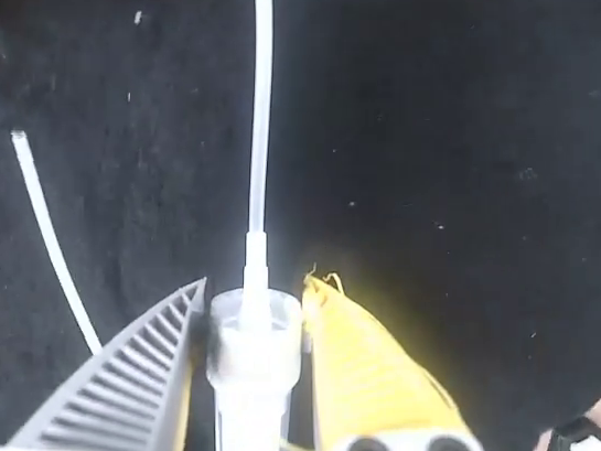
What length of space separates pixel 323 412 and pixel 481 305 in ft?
0.36

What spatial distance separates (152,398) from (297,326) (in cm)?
4.0

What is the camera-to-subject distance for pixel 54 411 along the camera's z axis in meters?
0.08

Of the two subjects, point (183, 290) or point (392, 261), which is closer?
point (183, 290)

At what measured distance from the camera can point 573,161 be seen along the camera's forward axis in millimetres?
181

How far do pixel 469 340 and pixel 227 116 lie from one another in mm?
117

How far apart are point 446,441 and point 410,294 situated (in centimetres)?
10.2

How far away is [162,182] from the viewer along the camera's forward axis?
16.7 centimetres

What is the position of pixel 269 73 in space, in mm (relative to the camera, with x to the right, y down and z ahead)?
(-10, -50, 166)

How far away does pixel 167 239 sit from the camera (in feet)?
0.56

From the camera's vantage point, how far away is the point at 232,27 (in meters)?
0.16

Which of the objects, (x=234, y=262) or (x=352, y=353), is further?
(x=234, y=262)

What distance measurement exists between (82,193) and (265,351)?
90mm

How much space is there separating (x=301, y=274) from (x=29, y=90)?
10.8cm

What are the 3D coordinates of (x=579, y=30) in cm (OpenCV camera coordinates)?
(9.5, -6.7, 17.6)

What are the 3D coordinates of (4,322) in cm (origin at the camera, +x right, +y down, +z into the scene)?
(-10.0, 3.3, 16.6)

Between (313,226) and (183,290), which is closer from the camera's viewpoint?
(183,290)

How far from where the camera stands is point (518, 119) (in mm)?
177

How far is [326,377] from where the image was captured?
0.10 metres

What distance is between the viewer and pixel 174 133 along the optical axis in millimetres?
166

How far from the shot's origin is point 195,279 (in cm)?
17.2
